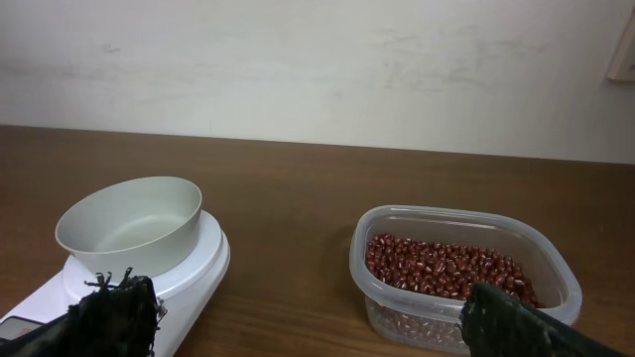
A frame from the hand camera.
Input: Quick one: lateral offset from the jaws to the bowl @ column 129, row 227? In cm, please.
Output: Left 19.6 cm.
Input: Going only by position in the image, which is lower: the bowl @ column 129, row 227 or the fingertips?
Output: The fingertips.
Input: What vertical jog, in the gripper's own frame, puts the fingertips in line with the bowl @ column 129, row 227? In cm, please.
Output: Down 11.6 cm.
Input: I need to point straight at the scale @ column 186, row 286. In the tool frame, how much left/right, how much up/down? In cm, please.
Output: Left 11.3 cm; down 13.1 cm.
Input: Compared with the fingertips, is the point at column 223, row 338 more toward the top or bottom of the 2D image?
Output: Bottom.
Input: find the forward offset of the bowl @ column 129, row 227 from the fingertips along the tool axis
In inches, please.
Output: 8.3 in.
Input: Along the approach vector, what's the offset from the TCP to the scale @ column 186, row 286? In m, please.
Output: 0.144 m.
